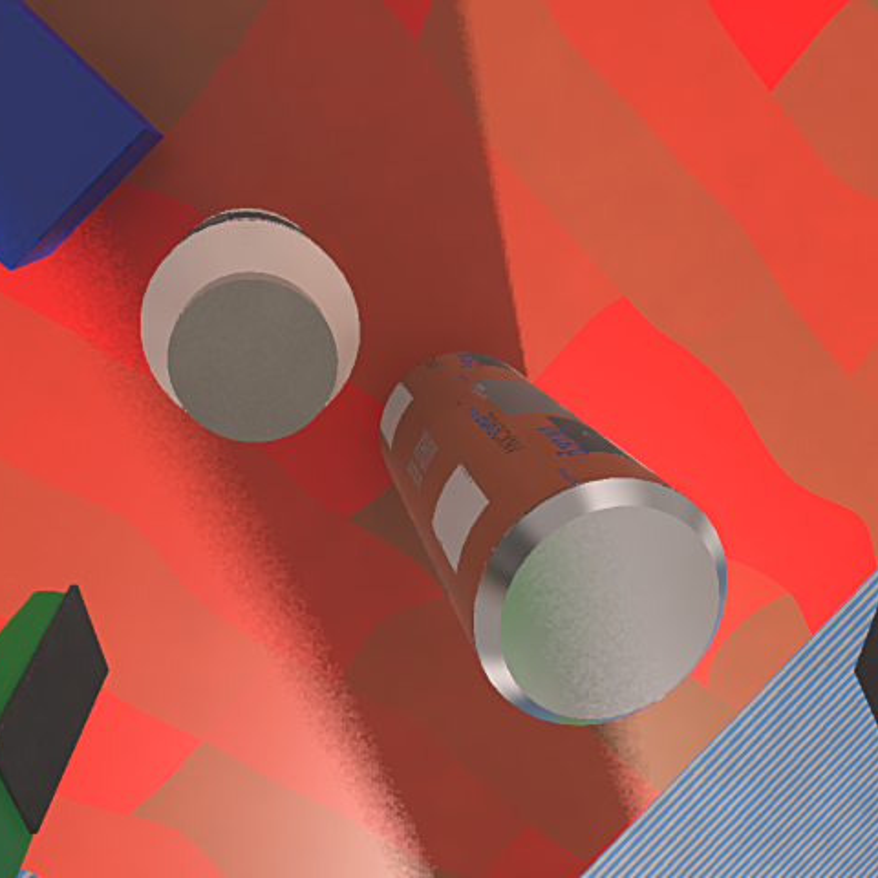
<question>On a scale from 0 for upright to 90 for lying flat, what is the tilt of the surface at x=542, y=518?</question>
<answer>About 44°.</answer>
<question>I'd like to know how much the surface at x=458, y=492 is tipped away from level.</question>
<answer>About 90°.</answer>
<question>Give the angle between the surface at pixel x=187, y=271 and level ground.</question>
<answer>About 66°.</answer>
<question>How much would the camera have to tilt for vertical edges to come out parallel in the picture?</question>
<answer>About 70°.</answer>
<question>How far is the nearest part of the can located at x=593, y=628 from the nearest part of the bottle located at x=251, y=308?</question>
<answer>About 3 cm.</answer>
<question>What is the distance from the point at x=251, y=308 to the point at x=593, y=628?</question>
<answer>About 9 cm.</answer>
